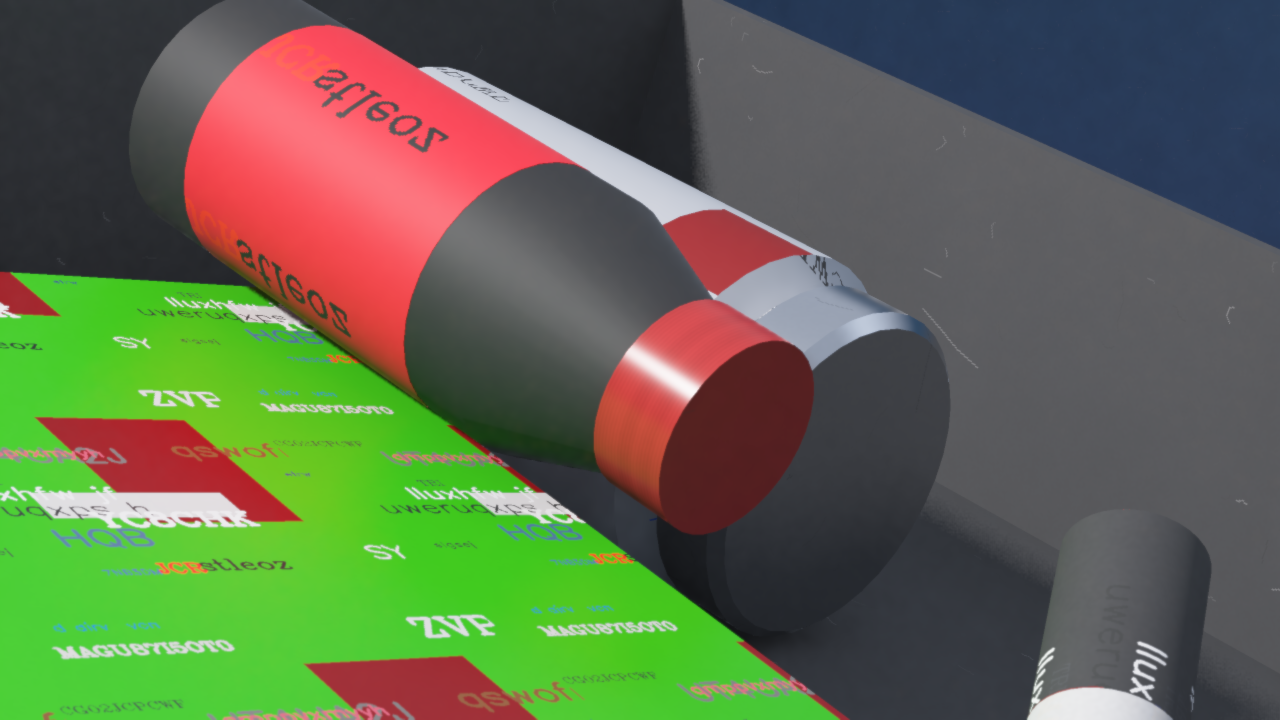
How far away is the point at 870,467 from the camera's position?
0.444m

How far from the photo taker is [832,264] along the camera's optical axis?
0.447 meters

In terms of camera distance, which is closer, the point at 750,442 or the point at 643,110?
the point at 750,442

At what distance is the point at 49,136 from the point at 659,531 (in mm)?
146

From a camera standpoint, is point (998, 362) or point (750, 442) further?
point (998, 362)

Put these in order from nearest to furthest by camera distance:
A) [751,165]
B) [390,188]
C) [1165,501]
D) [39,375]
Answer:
[39,375] → [390,188] → [1165,501] → [751,165]

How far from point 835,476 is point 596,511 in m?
0.039

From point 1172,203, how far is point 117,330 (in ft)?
0.740

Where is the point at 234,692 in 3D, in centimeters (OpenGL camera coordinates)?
(-4.4, -3.6, -29.5)

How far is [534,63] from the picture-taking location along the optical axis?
0.582 metres

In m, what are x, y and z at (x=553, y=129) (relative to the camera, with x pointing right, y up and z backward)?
(-0.015, 0.040, -0.475)

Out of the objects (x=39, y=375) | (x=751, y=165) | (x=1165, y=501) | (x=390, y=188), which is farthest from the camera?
(x=751, y=165)

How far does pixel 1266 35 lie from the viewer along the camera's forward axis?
396.0cm

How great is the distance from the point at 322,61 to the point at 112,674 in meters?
0.149

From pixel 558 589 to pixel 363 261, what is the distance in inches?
2.70

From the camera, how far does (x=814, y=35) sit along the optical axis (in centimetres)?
440.8

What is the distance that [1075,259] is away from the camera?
1.774 feet

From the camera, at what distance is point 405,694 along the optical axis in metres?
0.307

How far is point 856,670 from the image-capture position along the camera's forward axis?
451 mm

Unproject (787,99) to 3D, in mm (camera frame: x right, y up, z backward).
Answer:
(32, 56, -587)

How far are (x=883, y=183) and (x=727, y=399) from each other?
0.683ft

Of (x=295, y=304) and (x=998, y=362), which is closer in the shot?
(x=295, y=304)

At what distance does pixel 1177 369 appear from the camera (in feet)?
1.726
